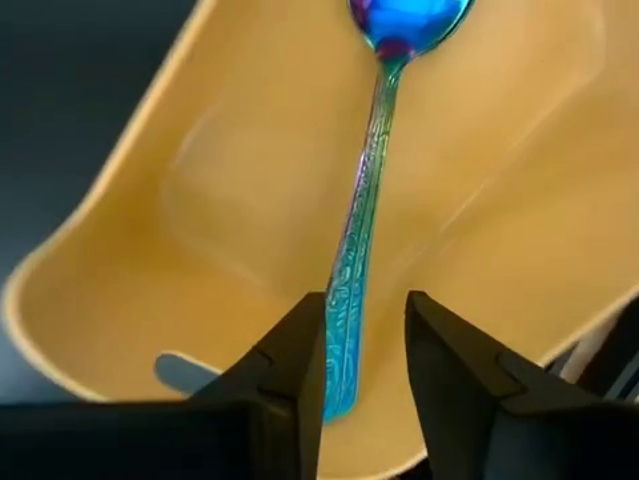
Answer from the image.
How much is the distance from the smooth yellow bin at column 545, row 200 to the surface at column 525, row 139? -> Roughly 28 millimetres in a straight line.
Farther one, the smooth yellow bin at column 545, row 200 or the surface at column 84, row 456? -> The smooth yellow bin at column 545, row 200.
how far between the surface at column 396, row 66 and the iridescent spoon at column 364, row 200 -> The distance is about 48 millimetres.
If I drew a straight line from the surface at column 84, row 456 to the surface at column 499, row 20, how long would it be? -> It comes to 169 millimetres.
Is the surface at column 499, row 20 less than 200 millimetres out from the lens? (Y/N) -> Y
Estimate how far from the lens the surface at column 525, row 139 is. -> It's 169 millimetres away.
